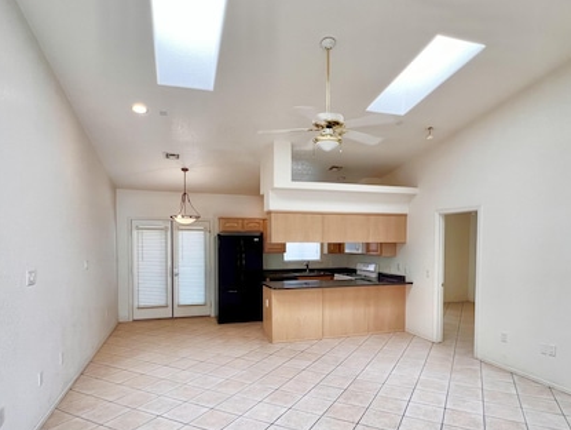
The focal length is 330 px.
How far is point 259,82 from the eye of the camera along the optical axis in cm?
338

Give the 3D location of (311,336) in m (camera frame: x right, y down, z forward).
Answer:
(0.43, 1.99, 5.05)

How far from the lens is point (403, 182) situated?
19.6 ft

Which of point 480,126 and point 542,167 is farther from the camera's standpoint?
point 480,126

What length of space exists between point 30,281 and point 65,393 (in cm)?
142

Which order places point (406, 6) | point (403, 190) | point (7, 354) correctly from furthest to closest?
1. point (403, 190)
2. point (406, 6)
3. point (7, 354)

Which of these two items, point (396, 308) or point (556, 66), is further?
point (396, 308)

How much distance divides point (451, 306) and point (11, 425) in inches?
318

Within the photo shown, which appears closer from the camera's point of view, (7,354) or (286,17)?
(7,354)

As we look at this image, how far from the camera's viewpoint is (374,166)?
6.19 m

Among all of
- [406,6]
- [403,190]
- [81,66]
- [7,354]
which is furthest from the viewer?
[403,190]

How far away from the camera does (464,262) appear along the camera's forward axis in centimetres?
837

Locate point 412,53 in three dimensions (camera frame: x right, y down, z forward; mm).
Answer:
(1090, -1332, 2973)

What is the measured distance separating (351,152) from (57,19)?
12.7 feet

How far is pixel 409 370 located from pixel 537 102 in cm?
324

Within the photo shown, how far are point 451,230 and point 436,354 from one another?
495cm

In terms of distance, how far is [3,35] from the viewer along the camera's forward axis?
7.61ft

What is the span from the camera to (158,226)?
7.03m

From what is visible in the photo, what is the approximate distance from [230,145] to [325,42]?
7.84ft

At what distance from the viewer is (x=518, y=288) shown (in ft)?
11.6

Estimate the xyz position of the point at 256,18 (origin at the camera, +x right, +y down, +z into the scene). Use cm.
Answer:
(-19, -136, 260)

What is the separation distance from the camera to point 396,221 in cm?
571

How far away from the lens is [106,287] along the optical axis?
5487 mm
